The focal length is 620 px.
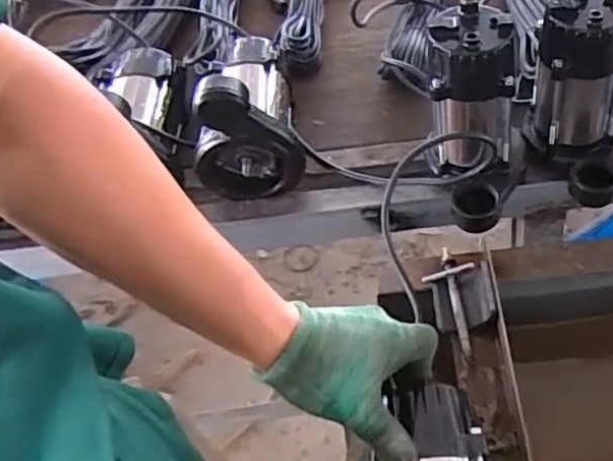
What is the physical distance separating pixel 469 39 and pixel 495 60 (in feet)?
0.109

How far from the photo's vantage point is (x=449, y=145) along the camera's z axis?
27.62 inches

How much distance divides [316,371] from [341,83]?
0.514m

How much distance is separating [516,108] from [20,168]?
544 millimetres

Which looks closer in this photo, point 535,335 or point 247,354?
point 247,354

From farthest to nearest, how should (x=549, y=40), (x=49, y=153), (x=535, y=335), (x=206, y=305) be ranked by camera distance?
1. (x=535, y=335)
2. (x=549, y=40)
3. (x=206, y=305)
4. (x=49, y=153)

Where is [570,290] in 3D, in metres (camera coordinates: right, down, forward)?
(0.288, 0.067, 0.644)

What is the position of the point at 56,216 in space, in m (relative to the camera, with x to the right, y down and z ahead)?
(-0.141, -0.012, 0.413)

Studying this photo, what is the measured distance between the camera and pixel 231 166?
0.755m

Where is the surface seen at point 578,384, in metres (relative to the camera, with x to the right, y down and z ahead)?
(0.372, 0.210, 0.816)

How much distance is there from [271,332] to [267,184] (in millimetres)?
346

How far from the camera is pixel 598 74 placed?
1.875ft

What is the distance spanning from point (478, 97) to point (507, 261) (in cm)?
18.2

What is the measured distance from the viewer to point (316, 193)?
0.759 m

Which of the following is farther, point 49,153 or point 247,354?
point 247,354

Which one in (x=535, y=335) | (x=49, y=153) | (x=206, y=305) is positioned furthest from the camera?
(x=535, y=335)

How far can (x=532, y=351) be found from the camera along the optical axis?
739 mm

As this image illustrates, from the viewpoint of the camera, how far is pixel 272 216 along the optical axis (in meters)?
0.754

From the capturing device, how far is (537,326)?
69.5cm

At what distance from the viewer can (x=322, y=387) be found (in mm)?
450

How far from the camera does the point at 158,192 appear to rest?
416 millimetres

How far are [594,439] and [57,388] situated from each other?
0.670m

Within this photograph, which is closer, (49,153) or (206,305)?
(49,153)
